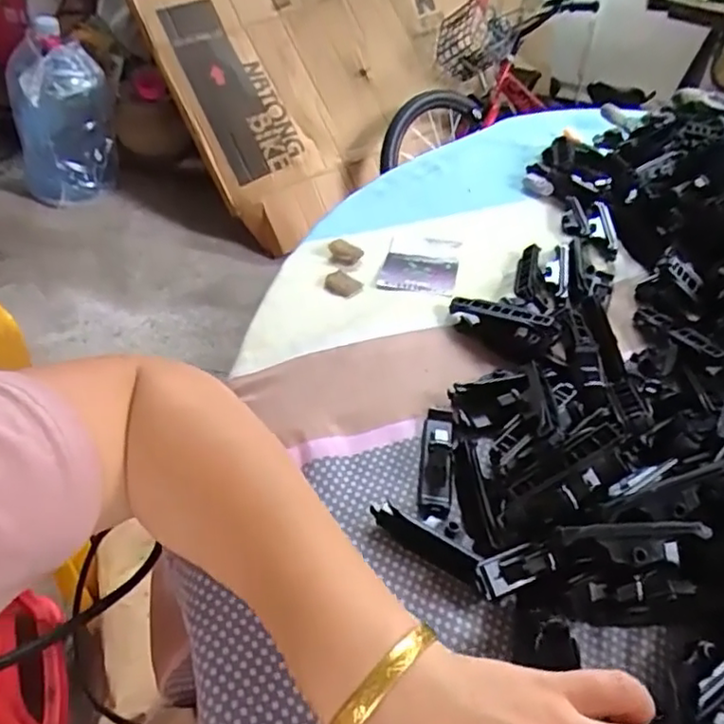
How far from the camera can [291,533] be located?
0.931 feet

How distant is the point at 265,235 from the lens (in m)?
2.197

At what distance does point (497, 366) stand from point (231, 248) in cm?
183.8

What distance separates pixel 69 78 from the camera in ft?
6.939

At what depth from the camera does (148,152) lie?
2.634m

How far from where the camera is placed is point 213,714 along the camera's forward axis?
0.279 metres

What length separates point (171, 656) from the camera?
426mm

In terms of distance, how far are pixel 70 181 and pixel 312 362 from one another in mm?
2127

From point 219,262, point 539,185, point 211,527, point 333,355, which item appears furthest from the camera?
point 219,262

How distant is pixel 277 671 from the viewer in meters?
0.292

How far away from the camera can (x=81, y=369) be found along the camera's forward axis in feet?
1.065

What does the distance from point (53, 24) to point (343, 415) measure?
7.807 ft

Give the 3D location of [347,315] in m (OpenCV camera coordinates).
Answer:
(-0.011, -0.035, 0.481)

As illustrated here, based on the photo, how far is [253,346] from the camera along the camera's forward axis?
45.5 cm

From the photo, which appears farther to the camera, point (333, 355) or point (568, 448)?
point (333, 355)

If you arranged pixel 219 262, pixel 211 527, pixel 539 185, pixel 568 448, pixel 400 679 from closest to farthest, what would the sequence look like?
pixel 400 679, pixel 211 527, pixel 568 448, pixel 539 185, pixel 219 262

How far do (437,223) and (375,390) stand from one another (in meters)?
0.246

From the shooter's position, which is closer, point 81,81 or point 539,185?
point 539,185

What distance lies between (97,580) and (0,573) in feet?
2.892

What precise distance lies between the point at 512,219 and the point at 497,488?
13.46 inches

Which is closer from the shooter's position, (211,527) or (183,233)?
(211,527)

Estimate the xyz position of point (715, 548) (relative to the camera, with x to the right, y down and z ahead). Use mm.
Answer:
(176, 93, 317)

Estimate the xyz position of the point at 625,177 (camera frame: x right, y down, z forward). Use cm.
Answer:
(25.4, -17.7, 61.2)
